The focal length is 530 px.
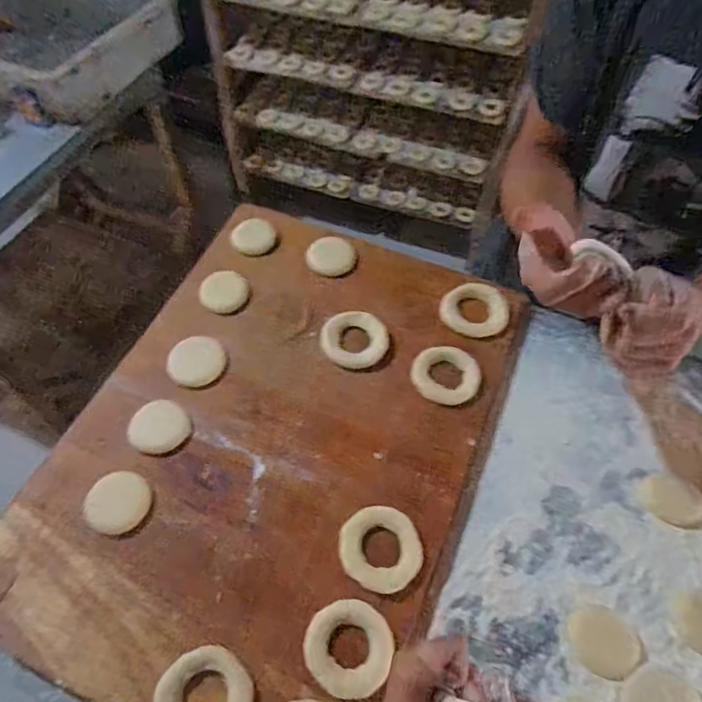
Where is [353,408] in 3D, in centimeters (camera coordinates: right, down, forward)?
(0.2, 6.6, 60.6)

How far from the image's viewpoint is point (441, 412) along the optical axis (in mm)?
608

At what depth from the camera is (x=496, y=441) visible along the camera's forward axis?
62.0cm

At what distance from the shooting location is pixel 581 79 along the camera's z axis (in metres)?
0.578

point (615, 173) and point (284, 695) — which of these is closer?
point (284, 695)

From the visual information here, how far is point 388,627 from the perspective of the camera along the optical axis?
0.486 metres

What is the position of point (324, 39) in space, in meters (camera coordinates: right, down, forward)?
(-0.080, -0.924, 1.588)

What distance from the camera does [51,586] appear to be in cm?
49.7

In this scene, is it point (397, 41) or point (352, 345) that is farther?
point (397, 41)

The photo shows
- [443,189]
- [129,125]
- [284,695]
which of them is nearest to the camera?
[284,695]

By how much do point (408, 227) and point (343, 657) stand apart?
63.11 inches

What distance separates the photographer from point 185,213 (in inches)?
69.55

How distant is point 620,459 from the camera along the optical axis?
602mm

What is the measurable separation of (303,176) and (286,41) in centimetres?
44.5

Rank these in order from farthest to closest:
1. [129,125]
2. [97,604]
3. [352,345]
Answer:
[129,125], [352,345], [97,604]

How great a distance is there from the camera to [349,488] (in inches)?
21.91

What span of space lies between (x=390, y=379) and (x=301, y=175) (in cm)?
152.1

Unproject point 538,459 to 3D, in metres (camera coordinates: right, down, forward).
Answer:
(0.214, 0.124, 0.609)

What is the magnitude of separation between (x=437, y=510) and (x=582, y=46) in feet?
1.664

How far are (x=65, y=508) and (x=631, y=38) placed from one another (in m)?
0.739

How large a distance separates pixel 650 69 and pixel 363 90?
1.190 metres

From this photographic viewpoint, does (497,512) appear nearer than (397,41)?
Yes

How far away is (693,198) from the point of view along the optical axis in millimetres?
595
